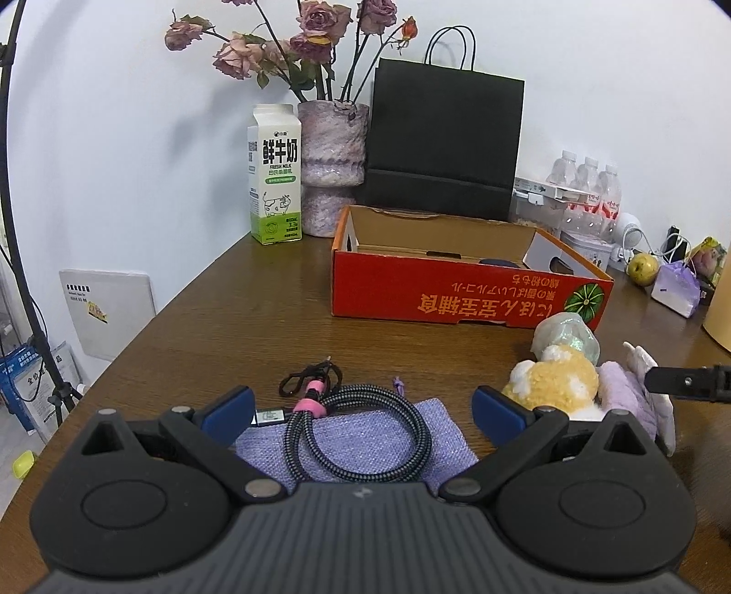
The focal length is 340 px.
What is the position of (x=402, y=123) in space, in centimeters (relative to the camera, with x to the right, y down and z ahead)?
(6.2, -29.5, 49.9)

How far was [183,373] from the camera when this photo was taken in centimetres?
25.2

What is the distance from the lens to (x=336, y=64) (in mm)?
539

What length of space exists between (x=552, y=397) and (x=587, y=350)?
0.092m

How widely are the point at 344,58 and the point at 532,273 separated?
0.533m

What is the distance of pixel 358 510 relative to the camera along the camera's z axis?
5.3 centimetres

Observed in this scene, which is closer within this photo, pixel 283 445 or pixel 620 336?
pixel 283 445

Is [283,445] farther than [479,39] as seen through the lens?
No

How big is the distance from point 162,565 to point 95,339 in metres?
1.201

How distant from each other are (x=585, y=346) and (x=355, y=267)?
0.711 feet

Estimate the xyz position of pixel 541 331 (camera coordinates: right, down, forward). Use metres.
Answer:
(0.153, 0.024, 0.268)

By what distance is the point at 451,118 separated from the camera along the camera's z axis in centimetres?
48.7

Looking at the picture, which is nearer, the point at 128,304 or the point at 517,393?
the point at 517,393

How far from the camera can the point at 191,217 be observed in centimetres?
69.5

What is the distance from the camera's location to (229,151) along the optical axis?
24.66 inches

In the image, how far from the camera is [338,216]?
575 millimetres

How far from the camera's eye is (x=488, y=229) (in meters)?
0.522

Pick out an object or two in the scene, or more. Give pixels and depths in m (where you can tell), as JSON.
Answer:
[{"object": "black stand pole", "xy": [8, 219]}, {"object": "brown wood-grain counter", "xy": [256, 329], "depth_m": 0.321}, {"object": "plain white wall", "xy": [137, 137], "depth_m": 0.602}, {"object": "coiled cable", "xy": [352, 430]}]
